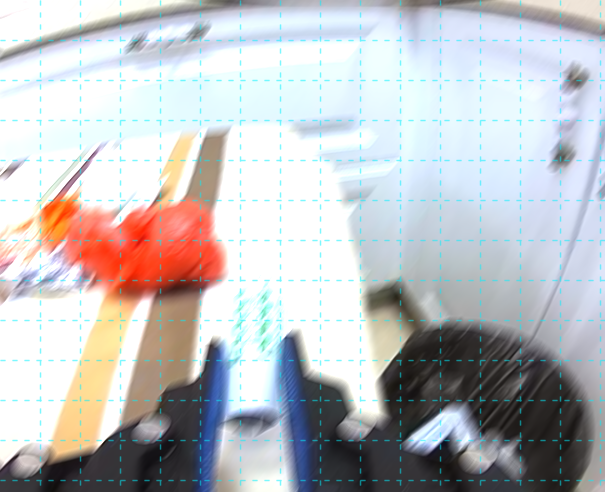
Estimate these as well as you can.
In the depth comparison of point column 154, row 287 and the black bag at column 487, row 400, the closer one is point column 154, row 287.
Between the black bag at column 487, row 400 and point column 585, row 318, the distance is 6.6 inches.
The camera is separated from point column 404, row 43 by 25.2 inches.
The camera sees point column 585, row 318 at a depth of 16.1 inches.
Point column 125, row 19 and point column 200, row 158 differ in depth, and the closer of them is point column 200, row 158.
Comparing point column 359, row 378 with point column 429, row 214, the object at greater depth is point column 429, row 214.
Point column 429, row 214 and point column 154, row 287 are 25.6 inches apart.
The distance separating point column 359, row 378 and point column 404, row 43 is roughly 25.6 inches.
